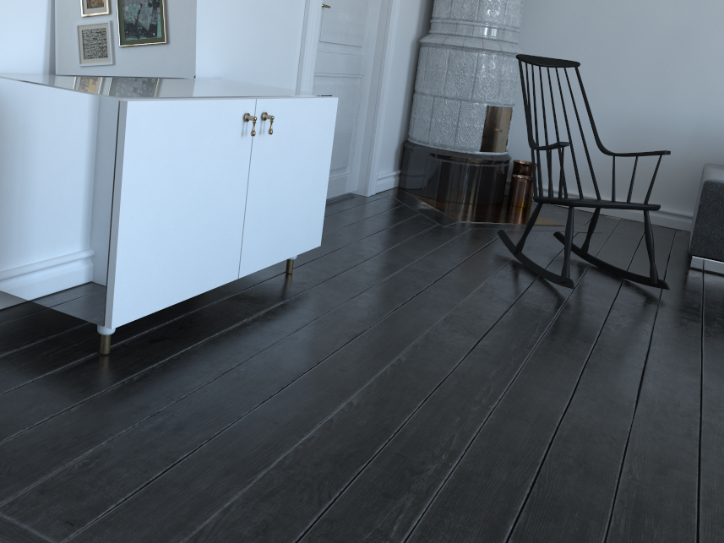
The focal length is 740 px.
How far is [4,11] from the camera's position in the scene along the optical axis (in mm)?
2049

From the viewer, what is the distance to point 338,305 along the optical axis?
9.07 ft

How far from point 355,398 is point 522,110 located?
3.75m

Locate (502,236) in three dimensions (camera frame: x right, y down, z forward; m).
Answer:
(0.73, -0.19, 3.88)

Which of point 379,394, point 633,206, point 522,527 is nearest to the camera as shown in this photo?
point 522,527

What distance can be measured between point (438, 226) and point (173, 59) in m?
1.96

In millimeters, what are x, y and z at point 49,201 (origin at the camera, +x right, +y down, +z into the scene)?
(-853, -190, 1999)

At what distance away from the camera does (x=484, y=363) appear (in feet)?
7.98

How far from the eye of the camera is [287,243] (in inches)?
110

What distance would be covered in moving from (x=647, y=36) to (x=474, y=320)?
308 centimetres

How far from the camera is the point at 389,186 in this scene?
510 cm

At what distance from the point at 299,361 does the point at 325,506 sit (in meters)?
0.70

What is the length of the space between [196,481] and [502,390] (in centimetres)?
99

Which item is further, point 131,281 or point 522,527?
point 131,281

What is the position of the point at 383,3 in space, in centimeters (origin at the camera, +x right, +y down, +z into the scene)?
(14, -165, 445)

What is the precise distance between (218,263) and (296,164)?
0.53 meters

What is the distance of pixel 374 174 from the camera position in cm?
481

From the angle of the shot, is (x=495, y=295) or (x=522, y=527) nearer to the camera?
(x=522, y=527)

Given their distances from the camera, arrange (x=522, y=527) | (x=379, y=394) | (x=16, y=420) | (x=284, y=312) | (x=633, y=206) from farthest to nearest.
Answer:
(x=633, y=206)
(x=284, y=312)
(x=379, y=394)
(x=16, y=420)
(x=522, y=527)

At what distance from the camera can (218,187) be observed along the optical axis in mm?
2281

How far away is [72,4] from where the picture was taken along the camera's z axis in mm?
2220

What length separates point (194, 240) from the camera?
2237 millimetres

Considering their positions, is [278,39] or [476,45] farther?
[476,45]
